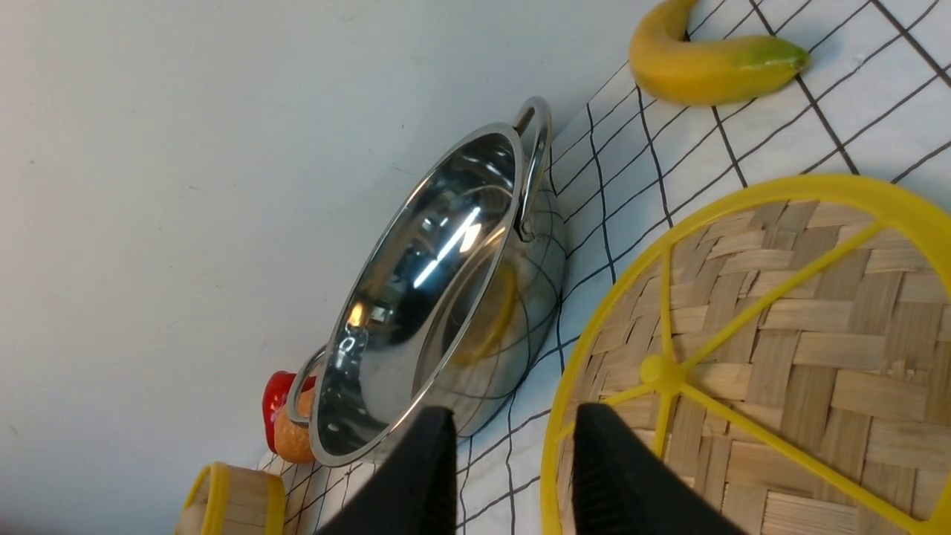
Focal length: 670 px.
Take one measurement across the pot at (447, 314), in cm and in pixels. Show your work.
Real size ≈ 22.8 cm
Edge pixels: (360, 459), (548, 148)
Size in the image = √((548 - 360)² + (459 - 148)²) = 363 px
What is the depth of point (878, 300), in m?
0.24
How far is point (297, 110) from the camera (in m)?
0.57
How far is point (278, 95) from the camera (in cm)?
55.6
